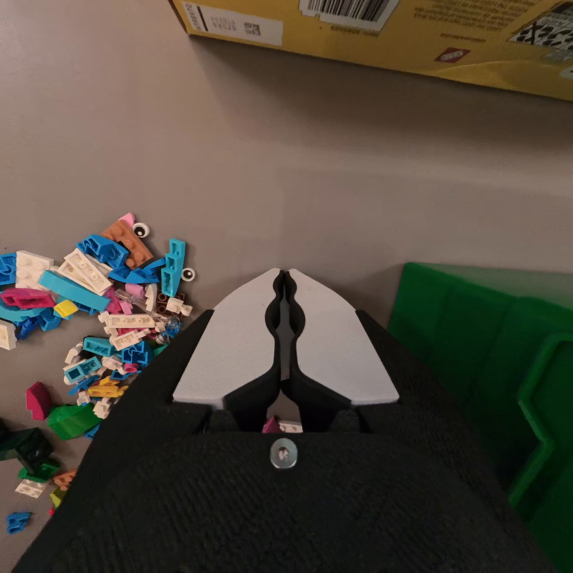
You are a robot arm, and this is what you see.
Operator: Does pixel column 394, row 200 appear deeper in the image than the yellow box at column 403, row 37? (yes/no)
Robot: Yes.
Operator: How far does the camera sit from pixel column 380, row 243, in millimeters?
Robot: 147 millimeters.
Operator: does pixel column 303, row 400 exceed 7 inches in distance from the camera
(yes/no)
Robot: No.
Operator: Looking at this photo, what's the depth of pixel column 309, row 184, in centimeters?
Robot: 13.3 centimeters.
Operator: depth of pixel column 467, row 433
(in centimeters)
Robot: 5.7 centimeters.
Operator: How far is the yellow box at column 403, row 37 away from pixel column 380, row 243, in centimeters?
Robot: 8.9 centimeters.
